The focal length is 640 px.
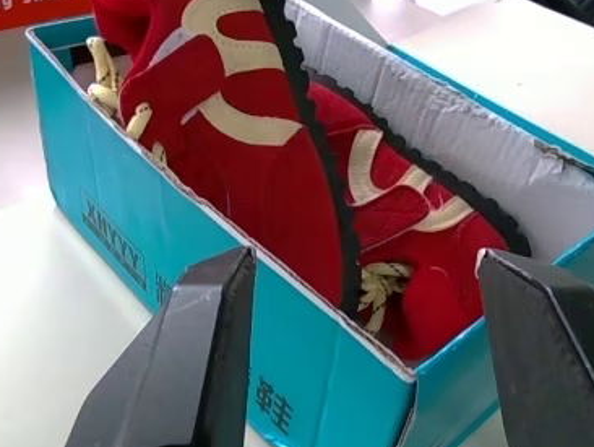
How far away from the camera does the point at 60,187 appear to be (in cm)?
29.7

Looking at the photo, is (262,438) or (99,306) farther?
(99,306)

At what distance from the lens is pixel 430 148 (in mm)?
263

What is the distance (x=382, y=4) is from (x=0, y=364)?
18.24 inches

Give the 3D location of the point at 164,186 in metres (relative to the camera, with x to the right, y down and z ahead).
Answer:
(-0.043, -0.012, 0.208)

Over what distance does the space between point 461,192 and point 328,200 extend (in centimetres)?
5.9

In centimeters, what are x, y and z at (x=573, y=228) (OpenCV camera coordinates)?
(9.9, 0.2, 22.5)

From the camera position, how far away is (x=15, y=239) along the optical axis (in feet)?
0.968

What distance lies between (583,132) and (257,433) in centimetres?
32.3

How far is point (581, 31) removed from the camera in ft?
1.915

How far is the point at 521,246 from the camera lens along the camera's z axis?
235mm

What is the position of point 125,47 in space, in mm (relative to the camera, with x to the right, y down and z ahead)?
(-67, -69, 253)

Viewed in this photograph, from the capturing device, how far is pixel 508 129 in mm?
238

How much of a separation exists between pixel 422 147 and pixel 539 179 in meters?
0.052

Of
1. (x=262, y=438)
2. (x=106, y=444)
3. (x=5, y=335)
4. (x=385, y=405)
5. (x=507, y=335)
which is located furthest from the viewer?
(x=5, y=335)

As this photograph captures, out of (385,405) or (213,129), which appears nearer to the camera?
(385,405)

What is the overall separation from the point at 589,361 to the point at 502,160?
0.185 meters

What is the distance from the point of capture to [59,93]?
253mm

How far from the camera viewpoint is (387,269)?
0.748 ft

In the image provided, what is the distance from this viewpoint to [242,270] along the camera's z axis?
9.1 cm

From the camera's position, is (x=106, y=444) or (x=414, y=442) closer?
(x=106, y=444)

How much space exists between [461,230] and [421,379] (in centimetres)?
9.4

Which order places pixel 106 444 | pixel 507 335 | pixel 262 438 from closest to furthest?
pixel 106 444 < pixel 507 335 < pixel 262 438
